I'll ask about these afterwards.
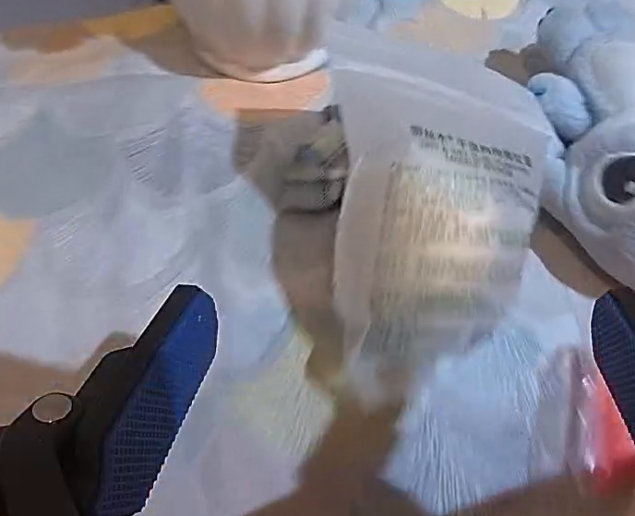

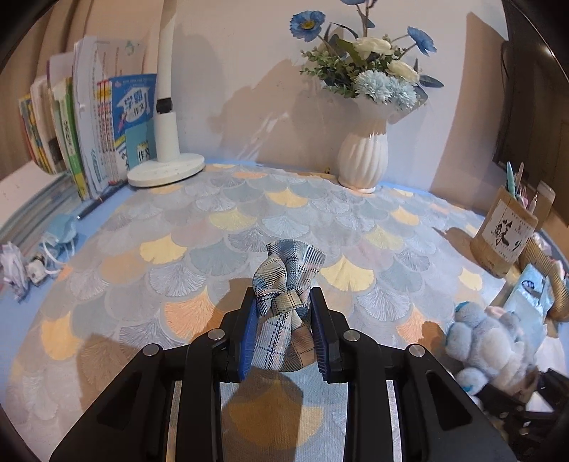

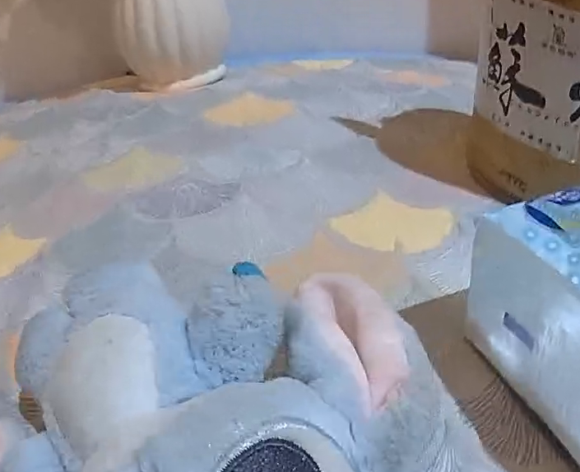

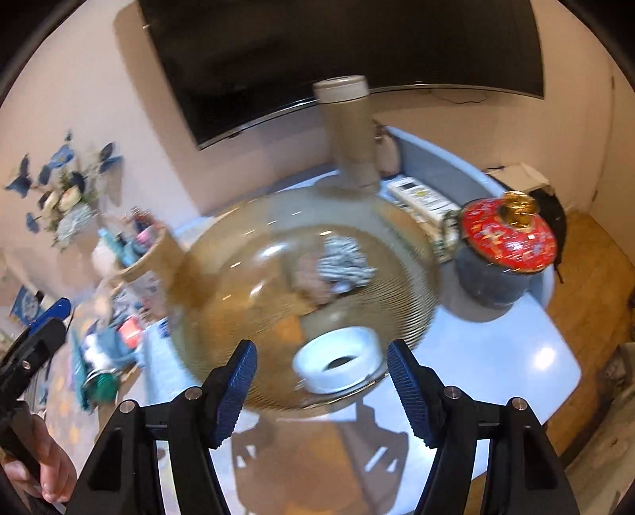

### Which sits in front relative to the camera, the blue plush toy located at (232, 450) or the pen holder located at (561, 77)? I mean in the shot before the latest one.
blue plush toy

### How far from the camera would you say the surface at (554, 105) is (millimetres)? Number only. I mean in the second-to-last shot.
198

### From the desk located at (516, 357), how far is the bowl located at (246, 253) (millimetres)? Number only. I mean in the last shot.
349

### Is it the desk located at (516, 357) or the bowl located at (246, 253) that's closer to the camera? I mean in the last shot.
desk

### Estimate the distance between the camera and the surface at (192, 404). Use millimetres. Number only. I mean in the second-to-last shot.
82

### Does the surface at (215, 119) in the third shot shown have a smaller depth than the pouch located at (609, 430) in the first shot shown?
nope

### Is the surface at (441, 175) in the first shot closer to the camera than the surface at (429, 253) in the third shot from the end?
yep

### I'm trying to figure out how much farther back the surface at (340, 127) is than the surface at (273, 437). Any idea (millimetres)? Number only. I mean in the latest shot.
101

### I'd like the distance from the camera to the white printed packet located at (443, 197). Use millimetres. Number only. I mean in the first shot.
147

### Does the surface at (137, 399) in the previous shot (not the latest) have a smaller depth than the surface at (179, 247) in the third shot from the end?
yep

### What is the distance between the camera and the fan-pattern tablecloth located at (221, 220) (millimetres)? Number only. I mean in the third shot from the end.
248

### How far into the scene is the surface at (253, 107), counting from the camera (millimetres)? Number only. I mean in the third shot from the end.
373

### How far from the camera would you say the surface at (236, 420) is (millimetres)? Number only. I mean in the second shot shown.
94

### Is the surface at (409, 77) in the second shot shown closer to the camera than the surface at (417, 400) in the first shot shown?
nope

